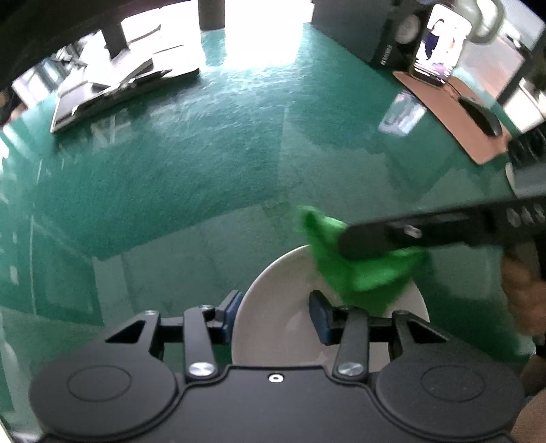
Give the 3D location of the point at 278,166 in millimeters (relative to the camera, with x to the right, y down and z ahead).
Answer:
(2, -62, 221)

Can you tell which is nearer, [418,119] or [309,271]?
[309,271]

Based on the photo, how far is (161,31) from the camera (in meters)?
0.434

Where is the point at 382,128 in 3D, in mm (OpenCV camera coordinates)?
(124, -126, 261)

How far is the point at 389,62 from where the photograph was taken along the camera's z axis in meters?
0.316

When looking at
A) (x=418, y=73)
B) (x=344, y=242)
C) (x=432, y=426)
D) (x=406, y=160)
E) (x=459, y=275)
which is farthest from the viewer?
(x=418, y=73)

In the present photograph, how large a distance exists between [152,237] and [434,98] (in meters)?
0.441

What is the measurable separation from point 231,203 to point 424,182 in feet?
0.656

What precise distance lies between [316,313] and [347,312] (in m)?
0.021

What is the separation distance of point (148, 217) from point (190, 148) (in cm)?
7.8

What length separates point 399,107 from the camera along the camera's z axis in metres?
0.286

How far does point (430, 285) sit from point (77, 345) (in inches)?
11.77

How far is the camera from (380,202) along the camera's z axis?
0.218 meters

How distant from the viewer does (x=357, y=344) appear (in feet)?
0.240

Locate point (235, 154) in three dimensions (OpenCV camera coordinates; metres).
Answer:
(-0.038, -0.075, 0.222)

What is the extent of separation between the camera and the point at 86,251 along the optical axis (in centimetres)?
17.2

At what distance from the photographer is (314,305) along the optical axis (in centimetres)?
12.5

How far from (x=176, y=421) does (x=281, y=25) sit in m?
0.565

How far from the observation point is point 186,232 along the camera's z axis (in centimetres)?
18.8

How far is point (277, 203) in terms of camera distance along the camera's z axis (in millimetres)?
205

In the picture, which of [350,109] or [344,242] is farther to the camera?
[350,109]

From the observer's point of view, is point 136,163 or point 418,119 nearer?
point 136,163

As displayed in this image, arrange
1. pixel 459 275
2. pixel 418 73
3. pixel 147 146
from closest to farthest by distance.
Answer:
1. pixel 459 275
2. pixel 147 146
3. pixel 418 73
